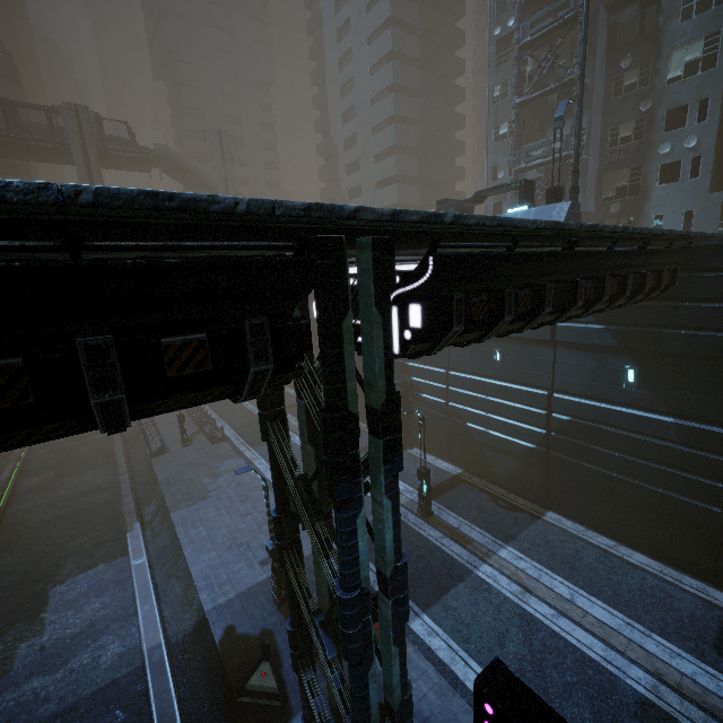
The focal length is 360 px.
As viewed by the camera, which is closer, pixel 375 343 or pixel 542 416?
pixel 375 343

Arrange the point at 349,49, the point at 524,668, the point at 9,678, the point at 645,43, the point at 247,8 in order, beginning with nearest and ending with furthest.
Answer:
the point at 524,668, the point at 9,678, the point at 645,43, the point at 349,49, the point at 247,8

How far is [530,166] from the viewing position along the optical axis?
26.4 m

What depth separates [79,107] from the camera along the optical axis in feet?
119

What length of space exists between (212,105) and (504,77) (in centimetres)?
4700

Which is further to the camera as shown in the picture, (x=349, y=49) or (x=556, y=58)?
(x=349, y=49)

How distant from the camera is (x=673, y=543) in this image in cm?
1370

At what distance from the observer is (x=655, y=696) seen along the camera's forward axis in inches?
385

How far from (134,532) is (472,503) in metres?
17.2

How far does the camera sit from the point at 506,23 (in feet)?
93.1

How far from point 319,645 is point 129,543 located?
1516cm

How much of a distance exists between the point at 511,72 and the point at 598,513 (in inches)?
1212

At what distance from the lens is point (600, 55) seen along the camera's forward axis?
23.3 meters

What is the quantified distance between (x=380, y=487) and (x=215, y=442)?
80.8ft

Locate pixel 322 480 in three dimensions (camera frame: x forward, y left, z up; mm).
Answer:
(8234, 888, -2715)

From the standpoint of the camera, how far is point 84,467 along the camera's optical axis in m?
27.3

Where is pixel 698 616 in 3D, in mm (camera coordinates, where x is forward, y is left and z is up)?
(11898, -11099, -8385)

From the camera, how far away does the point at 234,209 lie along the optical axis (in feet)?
8.38

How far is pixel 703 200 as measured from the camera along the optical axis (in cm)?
2138

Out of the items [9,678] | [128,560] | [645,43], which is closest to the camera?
[9,678]

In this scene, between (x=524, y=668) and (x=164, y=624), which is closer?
(x=524, y=668)

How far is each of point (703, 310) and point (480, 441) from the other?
1123cm

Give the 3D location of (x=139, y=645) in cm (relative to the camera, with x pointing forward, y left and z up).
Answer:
(1327, 815, -1043)
